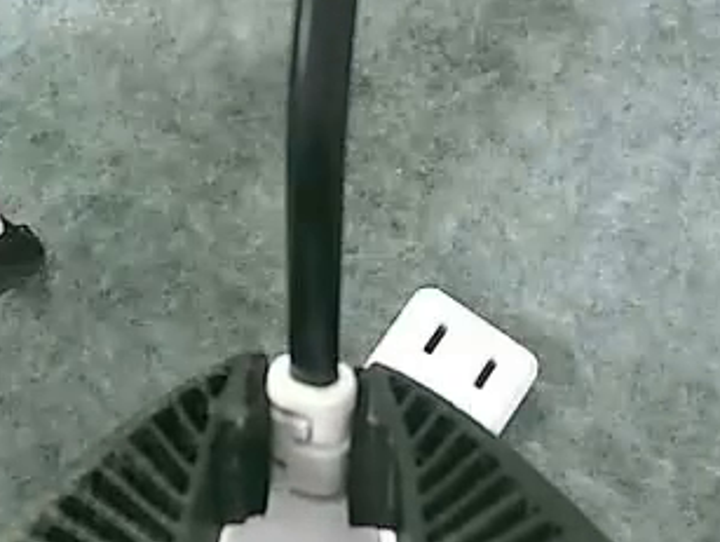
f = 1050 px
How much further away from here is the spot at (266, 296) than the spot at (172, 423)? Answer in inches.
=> around 4.8 inches
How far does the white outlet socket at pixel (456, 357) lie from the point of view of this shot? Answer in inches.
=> around 8.3 inches
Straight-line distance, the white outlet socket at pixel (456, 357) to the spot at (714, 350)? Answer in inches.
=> around 2.4 inches
